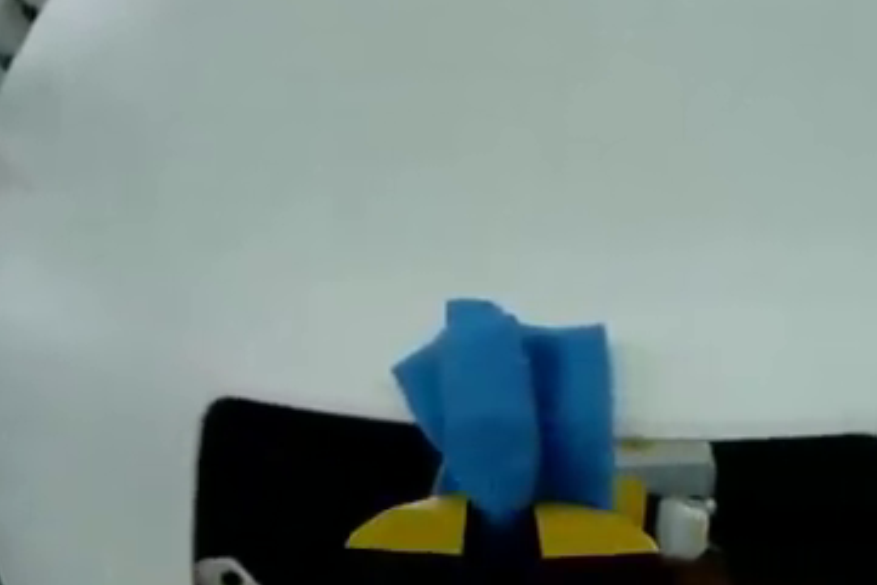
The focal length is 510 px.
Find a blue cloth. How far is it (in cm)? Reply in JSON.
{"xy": [508, 396], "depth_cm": 10.9}
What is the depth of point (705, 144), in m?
0.148
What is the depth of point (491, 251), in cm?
15.9
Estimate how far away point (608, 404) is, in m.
0.114
